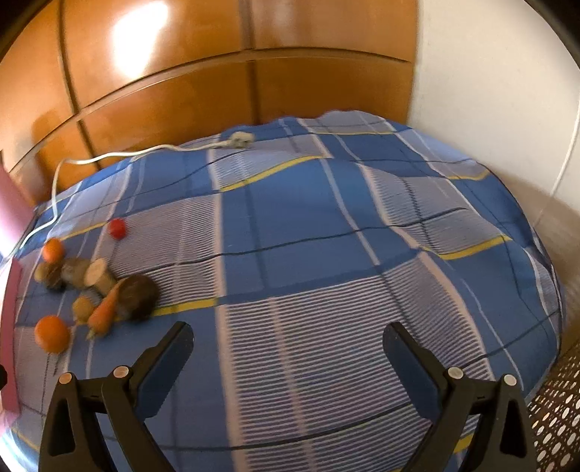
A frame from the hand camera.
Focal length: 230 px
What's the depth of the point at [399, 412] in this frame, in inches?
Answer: around 4.0 in
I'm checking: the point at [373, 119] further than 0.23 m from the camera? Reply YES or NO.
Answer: YES
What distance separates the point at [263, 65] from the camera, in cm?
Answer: around 36.4 cm
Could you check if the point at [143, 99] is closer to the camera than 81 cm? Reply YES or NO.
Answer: YES
